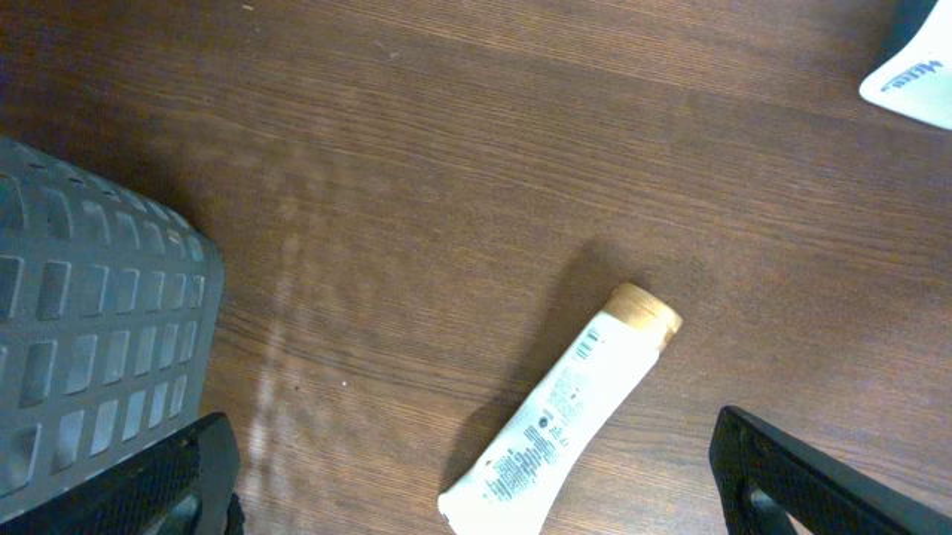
Question: How far forward of the tool tip is the grey perforated basket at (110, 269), along the tool axis?
a. 25.8 cm
b. 13.9 cm
Answer: b

Question: How far forward of the tool tip is the white tube, along the tool axis?
a. 5.5 cm
b. 8.9 cm
c. 14.3 cm
Answer: c

Question: My fingers vs the white tube: how far apart, left to right (centimetres)?
Answer: Right by 1.4 cm

Question: Tell me which way, left or right, the TCP should go for the grey perforated basket.
a. left
b. right
Answer: a

